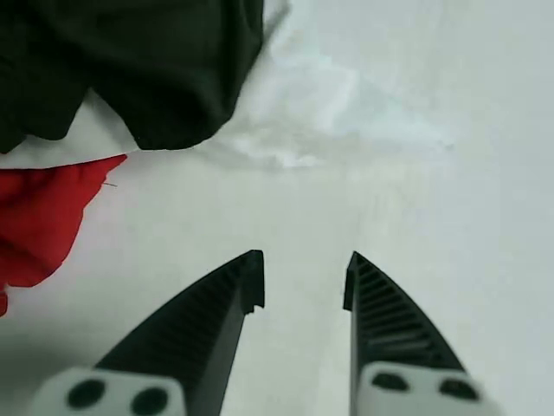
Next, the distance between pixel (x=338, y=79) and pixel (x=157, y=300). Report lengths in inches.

6.3

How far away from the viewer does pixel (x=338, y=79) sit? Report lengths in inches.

8.5

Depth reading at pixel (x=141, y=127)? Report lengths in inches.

7.5

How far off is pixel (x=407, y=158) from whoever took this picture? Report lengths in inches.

8.9

